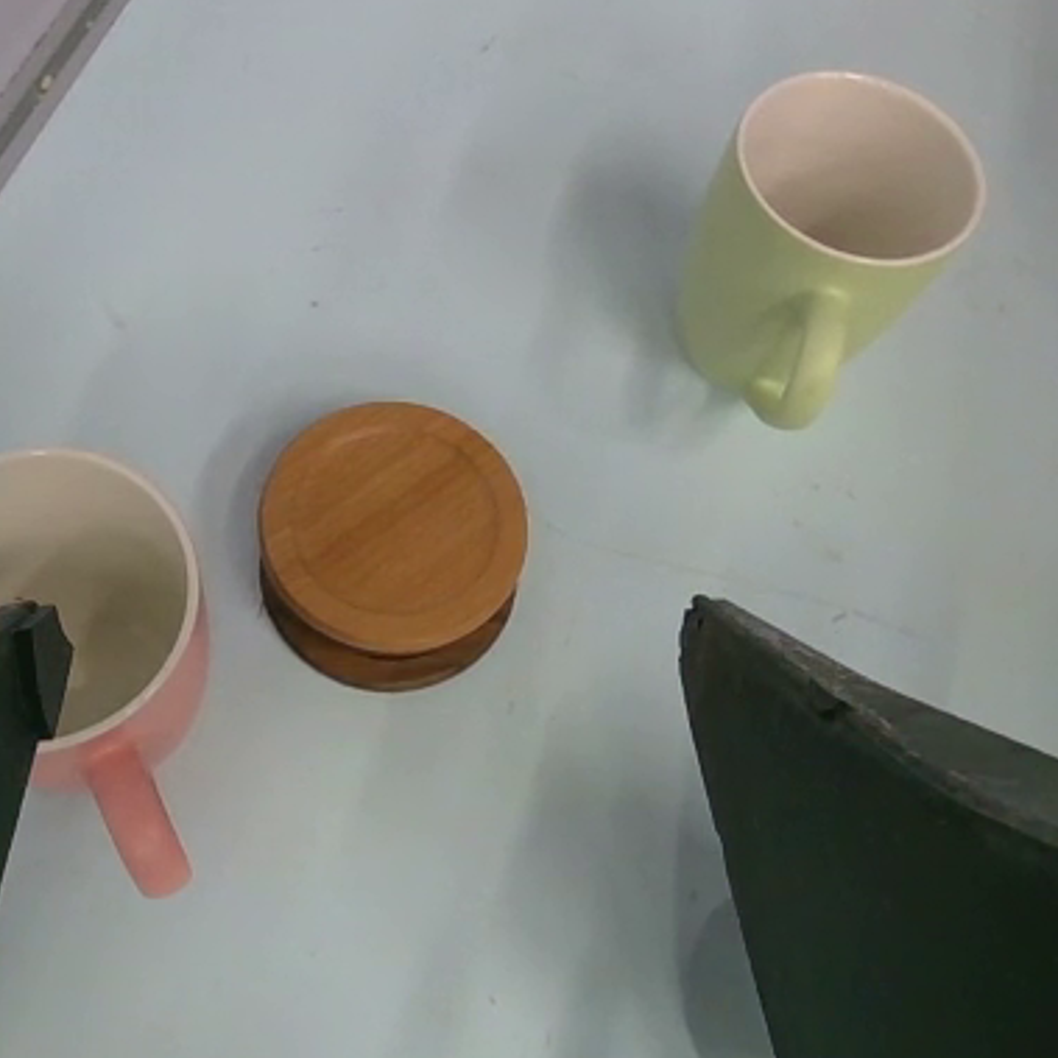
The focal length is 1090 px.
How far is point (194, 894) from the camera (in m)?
0.341
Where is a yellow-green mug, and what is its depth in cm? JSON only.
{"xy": [847, 196], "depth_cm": 39.5}
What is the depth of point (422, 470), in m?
0.374
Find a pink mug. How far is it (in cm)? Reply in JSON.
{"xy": [71, 531], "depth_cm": 31.3}
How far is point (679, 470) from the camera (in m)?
0.413
